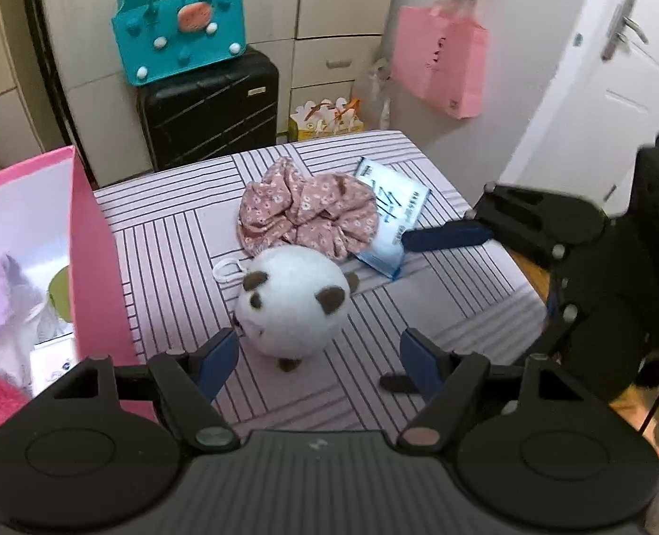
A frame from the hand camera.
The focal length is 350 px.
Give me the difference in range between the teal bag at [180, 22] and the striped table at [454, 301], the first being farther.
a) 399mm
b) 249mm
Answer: b
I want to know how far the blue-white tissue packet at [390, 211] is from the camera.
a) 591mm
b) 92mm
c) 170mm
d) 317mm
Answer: d
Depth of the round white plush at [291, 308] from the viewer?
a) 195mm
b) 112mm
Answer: a
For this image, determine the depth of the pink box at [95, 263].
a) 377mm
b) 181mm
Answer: b
